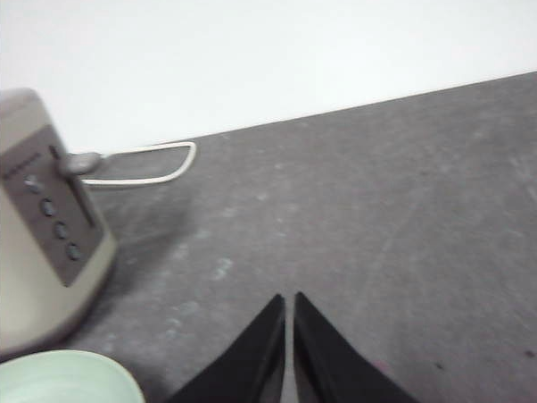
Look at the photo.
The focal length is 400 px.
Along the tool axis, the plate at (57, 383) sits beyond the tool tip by 0.115 m.
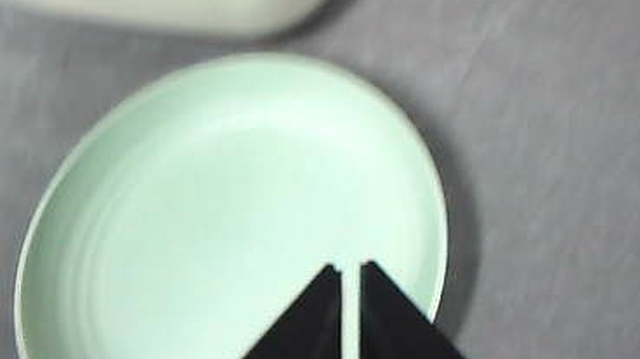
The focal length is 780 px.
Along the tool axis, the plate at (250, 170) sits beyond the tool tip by 0.248 m.
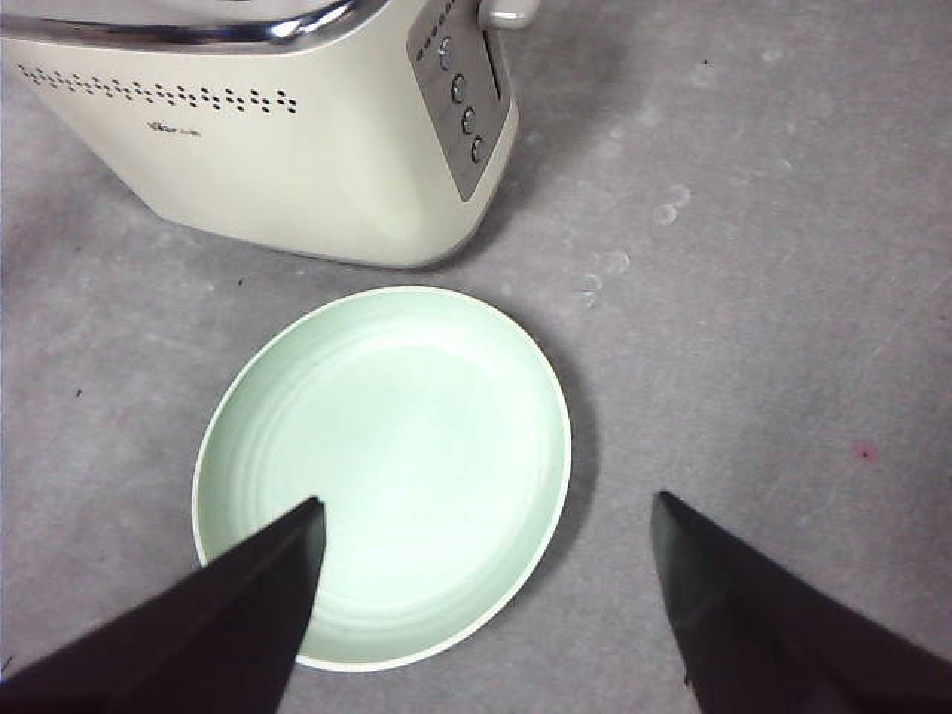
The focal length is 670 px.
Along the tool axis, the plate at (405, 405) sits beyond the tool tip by 0.237 m.
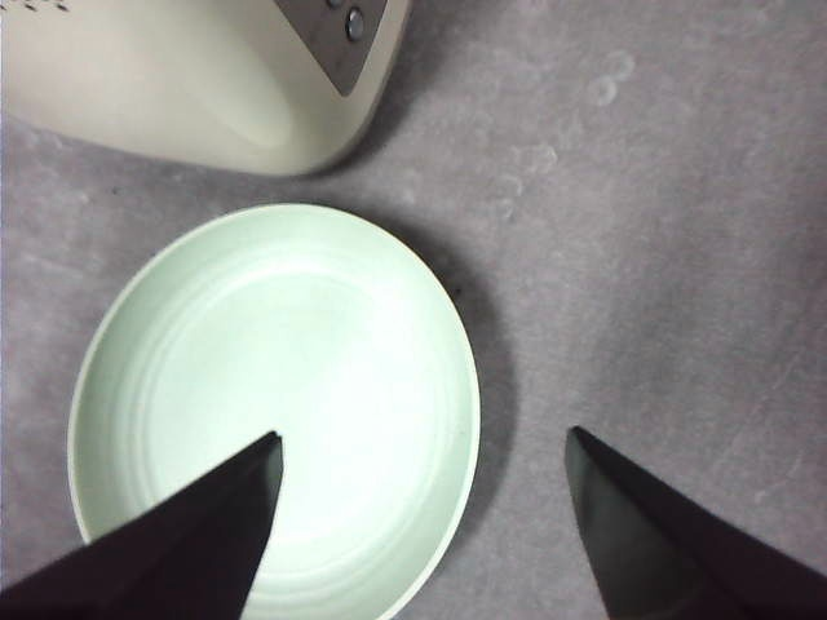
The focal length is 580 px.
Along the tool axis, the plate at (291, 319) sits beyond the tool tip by 0.166 m.
